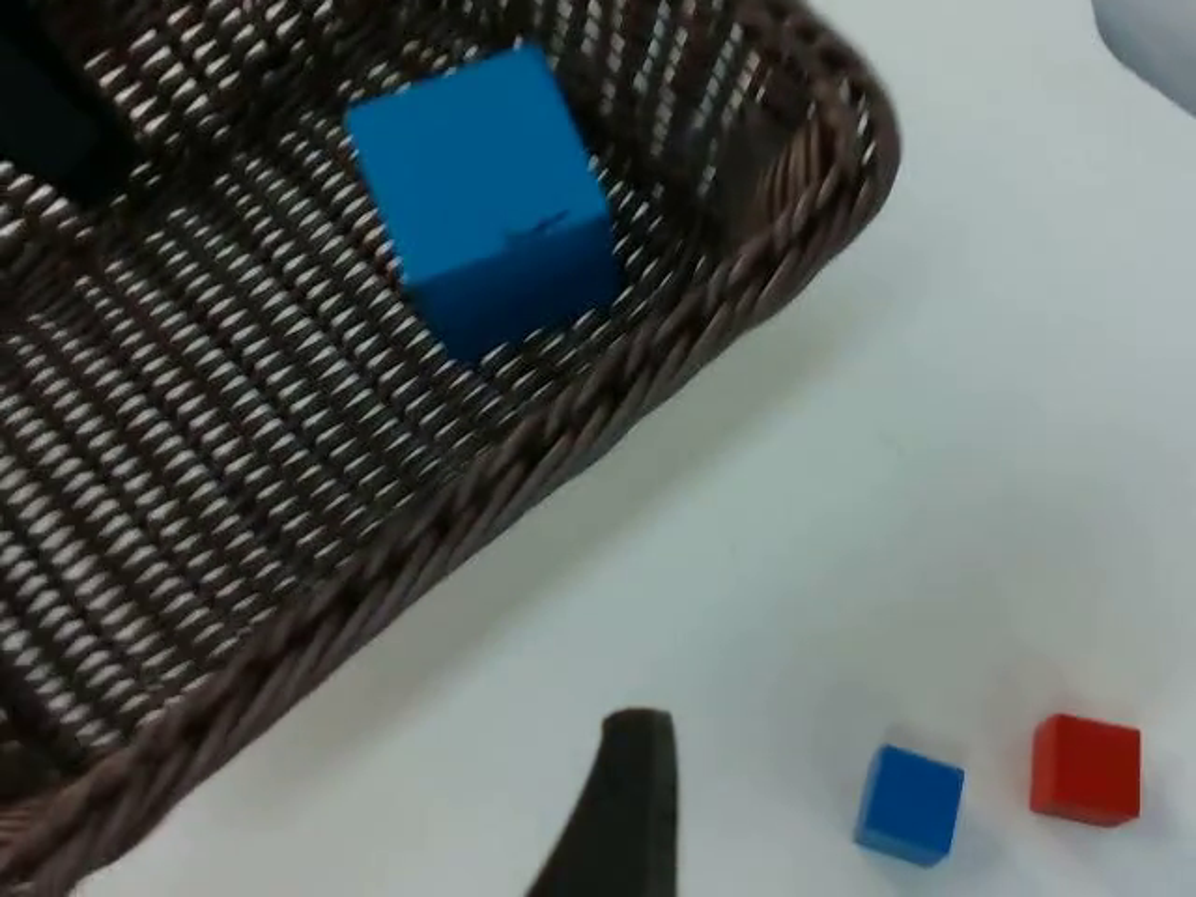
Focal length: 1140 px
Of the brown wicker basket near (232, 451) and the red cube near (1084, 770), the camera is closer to the red cube.
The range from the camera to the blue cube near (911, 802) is 38 cm.
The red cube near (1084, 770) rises 3 cm from the table.
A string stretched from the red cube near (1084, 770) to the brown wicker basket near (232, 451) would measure 34 cm.
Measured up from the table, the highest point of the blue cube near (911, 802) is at 3 cm.
